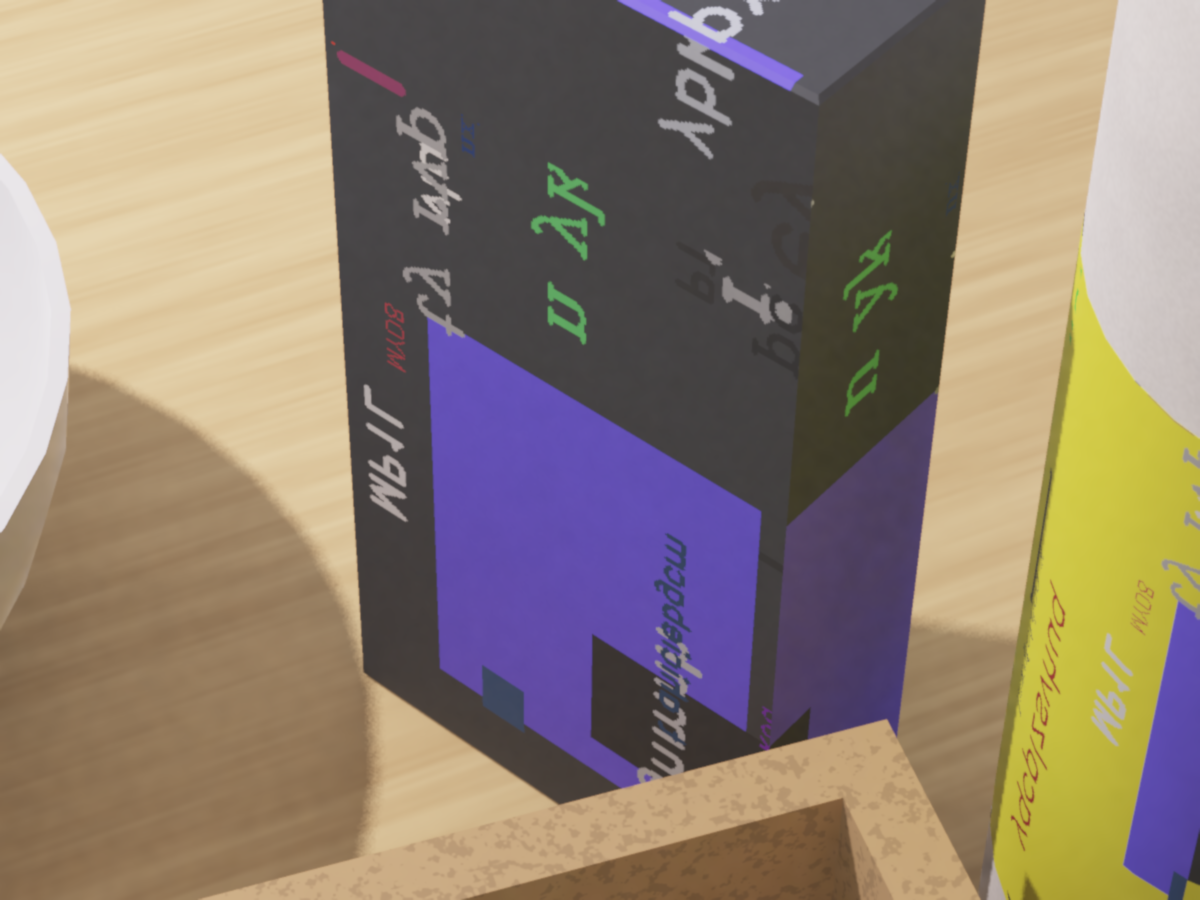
Give the depth of the spot at pixel column 680, row 849 relative to the camera. Use centimeters. Reply in plain English.
44.1 cm or so.

Now find how far the spot at pixel column 549, row 561 is from the spot at pixel column 840, row 571. Use centimeters. Reply in plain English.
Roughly 4.8 cm in a straight line.

Which is the more distant of the spot at pixel column 746, row 734 and the spot at pixel column 966, row 222? Reply in plain English.
It would be the spot at pixel column 966, row 222.

Depth reading at the spot at pixel column 99, row 394 (centimeters)? Reply in plain English.
Somewhere near 60.5 cm.

Depth reading at the spot at pixel column 407, row 231 (centimeters)? Reply in plain English.
The spot at pixel column 407, row 231 sits about 47.2 cm away.

Estimate the distance from the camera to the spot at pixel column 840, row 571. Use centimeters. Reply in plain English.
It's about 47.5 cm away.

what is distance of the spot at pixel column 549, row 561 to the camera
Use centimeters. Reply in plain English.
Looks like 49.7 cm.

